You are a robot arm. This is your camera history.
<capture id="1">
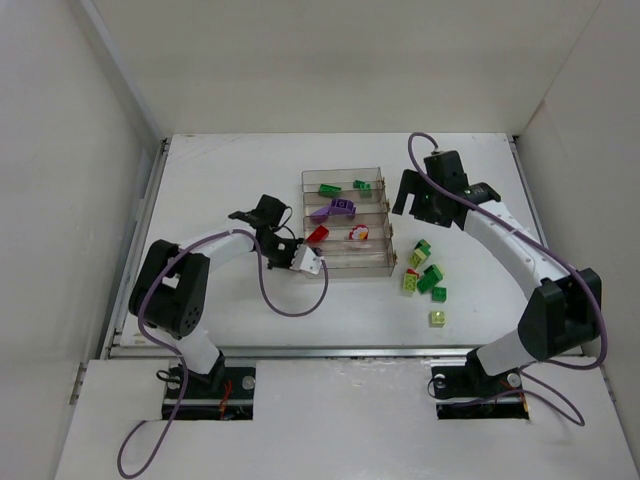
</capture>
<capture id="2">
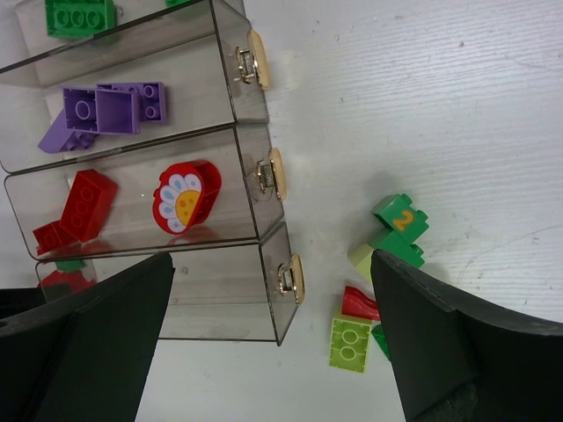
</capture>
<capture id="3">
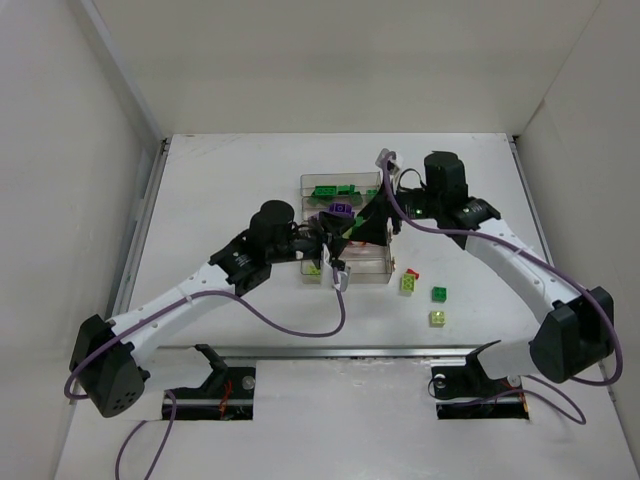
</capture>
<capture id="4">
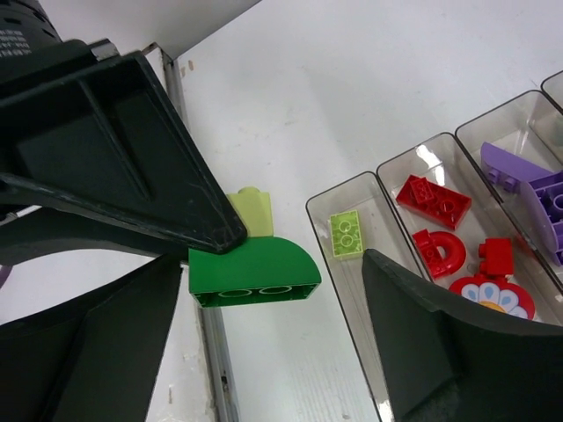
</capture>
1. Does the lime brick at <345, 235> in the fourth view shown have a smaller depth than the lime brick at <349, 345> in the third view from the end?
No.
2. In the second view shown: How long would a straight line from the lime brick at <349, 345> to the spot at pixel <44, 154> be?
35.2 centimeters.
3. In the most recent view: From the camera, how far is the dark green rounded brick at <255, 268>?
12.5 centimeters.
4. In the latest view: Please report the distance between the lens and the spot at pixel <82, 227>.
15.9 centimeters.
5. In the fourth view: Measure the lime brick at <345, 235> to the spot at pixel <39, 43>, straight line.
29.9 centimeters.
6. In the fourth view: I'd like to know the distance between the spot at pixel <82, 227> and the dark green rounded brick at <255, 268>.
9.1 centimeters.
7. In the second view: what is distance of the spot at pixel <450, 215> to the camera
26.3 centimeters.
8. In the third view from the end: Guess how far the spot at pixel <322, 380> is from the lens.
32.7 centimeters.
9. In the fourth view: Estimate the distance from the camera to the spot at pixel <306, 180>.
44.7 centimeters.
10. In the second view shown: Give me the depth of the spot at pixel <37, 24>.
32.2 centimeters.
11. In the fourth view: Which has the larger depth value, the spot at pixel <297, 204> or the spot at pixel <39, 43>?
The spot at pixel <297, 204>.
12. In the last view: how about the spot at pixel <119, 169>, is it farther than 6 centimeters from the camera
Yes.
